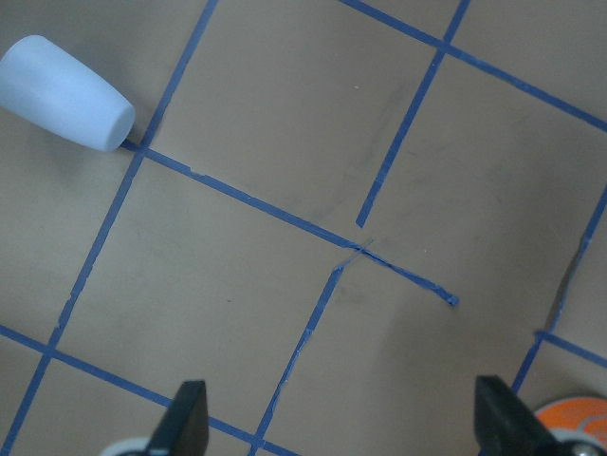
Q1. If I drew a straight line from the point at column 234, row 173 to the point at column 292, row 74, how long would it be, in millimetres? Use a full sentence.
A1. The direct distance between the point at column 234, row 173 and the point at column 292, row 74 works out to 123 mm.

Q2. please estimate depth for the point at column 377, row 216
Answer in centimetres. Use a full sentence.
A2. Measured from the camera, the point at column 377, row 216 is 48.0 cm away.

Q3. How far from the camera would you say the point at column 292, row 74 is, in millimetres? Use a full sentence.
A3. Along the camera's viewing axis, the point at column 292, row 74 is 472 mm out.

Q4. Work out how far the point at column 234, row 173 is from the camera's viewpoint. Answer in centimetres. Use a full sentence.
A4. The point at column 234, row 173 appears at a camera distance of 47.4 cm.

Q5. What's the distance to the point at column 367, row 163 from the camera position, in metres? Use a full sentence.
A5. The camera is separated from the point at column 367, row 163 by 0.478 m.

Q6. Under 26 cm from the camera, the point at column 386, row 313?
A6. no

